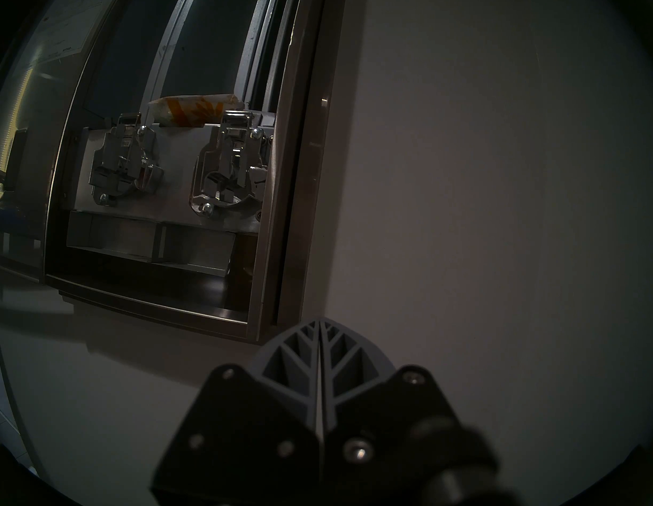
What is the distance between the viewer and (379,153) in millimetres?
263

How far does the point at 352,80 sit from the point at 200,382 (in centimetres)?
38.1

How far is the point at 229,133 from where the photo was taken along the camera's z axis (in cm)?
22.3

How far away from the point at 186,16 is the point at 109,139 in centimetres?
18.3

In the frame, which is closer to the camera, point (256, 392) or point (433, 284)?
point (256, 392)

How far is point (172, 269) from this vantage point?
234 mm

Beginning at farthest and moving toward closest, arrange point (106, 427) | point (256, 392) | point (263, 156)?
point (106, 427)
point (263, 156)
point (256, 392)

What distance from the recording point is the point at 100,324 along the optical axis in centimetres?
28.9

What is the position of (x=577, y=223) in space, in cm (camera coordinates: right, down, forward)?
(28.8, -3.4, 25.4)

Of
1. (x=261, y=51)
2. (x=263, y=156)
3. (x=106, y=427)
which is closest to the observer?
(x=263, y=156)

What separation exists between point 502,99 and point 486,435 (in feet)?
1.259

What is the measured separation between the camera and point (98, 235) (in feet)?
0.869

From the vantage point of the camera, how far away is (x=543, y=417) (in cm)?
25.9

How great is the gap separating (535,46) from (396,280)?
1.150 feet

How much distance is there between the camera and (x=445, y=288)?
262mm

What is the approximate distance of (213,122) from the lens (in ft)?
0.826

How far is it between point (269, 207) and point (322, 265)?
0.280ft

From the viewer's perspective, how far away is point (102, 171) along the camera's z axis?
0.218 m

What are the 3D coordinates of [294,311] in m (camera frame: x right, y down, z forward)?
(-0.032, 0.059, 0.258)

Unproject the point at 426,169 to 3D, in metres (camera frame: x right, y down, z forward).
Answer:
(0.103, -0.085, 0.261)

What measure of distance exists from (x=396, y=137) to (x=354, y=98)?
2.41 inches

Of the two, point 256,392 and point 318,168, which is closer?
point 256,392

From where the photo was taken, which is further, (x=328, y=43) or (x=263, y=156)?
(x=328, y=43)
